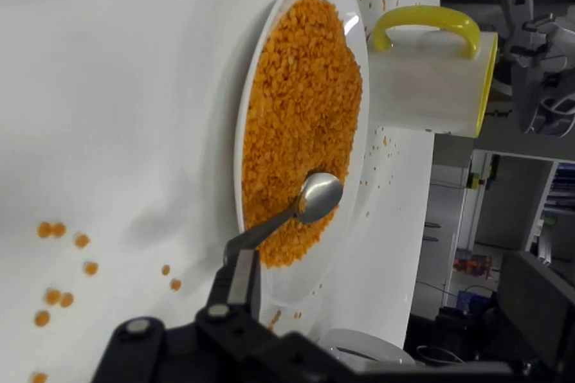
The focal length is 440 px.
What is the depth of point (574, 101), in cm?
114.8
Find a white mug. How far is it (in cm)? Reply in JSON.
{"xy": [430, 64], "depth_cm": 32.9}
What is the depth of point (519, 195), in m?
2.577
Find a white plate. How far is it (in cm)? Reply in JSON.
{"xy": [287, 283], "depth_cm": 26.4}
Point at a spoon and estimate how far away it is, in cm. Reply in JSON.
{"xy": [321, 189], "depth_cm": 27.4}
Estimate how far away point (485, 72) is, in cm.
31.5
